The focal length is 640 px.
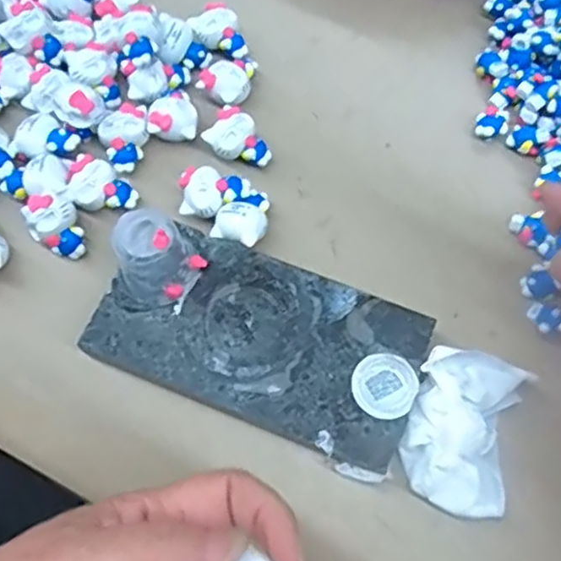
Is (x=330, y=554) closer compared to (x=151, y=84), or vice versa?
(x=330, y=554)

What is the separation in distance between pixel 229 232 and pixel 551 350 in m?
0.167

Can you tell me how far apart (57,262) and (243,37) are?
164 mm

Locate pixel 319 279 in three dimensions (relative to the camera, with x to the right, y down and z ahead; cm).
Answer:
(1.9, -0.1, 30.0)

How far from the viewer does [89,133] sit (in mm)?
336

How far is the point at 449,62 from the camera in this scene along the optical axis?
1.213ft

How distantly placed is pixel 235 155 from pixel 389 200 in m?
0.086

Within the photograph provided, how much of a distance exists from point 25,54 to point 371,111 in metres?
0.191

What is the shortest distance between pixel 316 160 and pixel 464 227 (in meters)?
0.087

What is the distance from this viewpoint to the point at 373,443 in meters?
0.274

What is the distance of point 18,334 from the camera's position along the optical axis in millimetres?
305

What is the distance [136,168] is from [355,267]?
0.413 ft

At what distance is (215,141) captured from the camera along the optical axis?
0.328 m

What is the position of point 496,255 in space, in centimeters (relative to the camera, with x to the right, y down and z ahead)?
(11.1, -1.3, 32.4)

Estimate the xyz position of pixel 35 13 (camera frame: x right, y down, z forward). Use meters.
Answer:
(-0.129, -0.141, 0.332)

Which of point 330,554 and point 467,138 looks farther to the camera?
point 467,138

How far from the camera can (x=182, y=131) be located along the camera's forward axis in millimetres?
330

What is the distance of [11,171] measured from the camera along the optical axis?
0.324m

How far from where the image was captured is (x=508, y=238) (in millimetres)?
326

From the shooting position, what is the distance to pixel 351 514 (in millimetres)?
283
